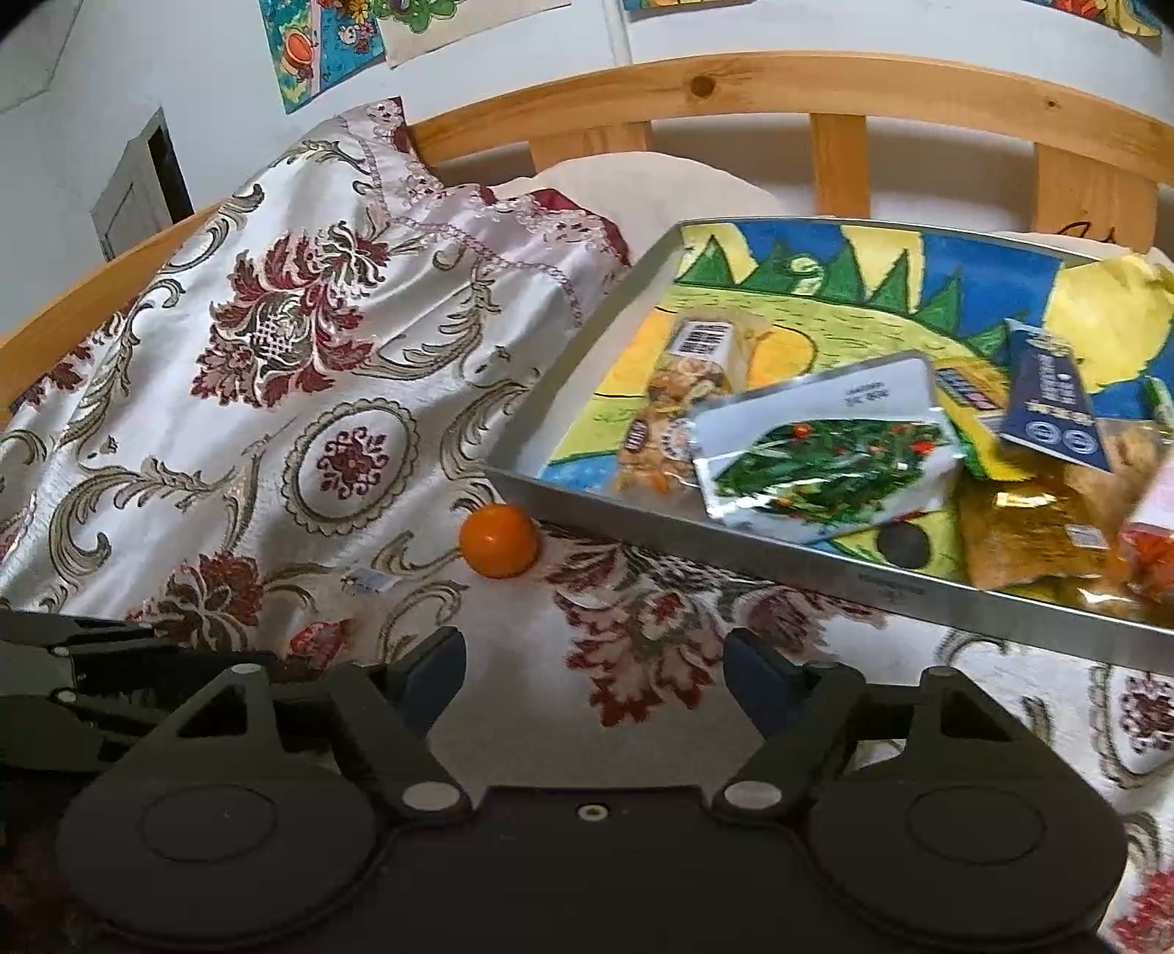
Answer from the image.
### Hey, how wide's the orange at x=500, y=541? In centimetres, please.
3.6 centimetres

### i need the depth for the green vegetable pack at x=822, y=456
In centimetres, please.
18.2 centimetres

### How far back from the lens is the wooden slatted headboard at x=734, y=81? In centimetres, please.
32.5 centimetres

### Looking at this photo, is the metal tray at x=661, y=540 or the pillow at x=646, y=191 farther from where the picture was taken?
the pillow

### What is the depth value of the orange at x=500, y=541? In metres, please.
0.226 metres

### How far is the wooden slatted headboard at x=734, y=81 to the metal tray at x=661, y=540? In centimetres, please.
37.5 centimetres

